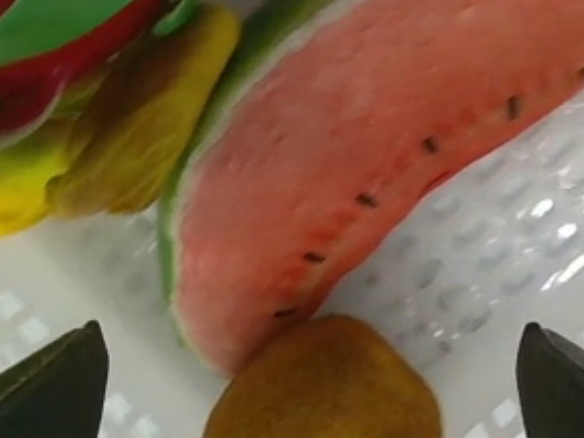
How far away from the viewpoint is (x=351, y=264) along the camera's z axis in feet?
0.681

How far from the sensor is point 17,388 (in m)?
0.112

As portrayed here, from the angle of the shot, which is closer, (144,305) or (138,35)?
(138,35)

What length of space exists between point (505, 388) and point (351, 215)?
72 mm

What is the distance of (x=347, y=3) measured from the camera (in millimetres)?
166

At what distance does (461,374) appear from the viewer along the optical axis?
221 mm

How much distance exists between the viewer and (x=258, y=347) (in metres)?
0.212

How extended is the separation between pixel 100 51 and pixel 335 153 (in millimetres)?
59

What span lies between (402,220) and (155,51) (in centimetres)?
7.8

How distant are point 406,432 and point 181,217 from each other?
7.5 centimetres

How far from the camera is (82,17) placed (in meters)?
0.132

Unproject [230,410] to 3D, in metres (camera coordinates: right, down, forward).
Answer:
(-0.016, 0.049, 0.203)

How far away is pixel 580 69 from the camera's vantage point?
19.0cm

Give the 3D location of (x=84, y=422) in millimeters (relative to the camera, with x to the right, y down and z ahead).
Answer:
(-36, 35, 137)

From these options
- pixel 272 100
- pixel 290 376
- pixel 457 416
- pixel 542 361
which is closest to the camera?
pixel 542 361

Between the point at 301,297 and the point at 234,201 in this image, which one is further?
the point at 301,297

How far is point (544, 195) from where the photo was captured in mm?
211

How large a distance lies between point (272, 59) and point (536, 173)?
0.084 metres

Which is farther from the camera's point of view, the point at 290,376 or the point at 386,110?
the point at 290,376

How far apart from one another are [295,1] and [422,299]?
9.1 centimetres

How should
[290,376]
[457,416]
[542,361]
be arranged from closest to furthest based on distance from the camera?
1. [542,361]
2. [290,376]
3. [457,416]

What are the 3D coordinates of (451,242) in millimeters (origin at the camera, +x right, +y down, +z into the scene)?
(44, 6, 217)

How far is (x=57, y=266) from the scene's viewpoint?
237 millimetres
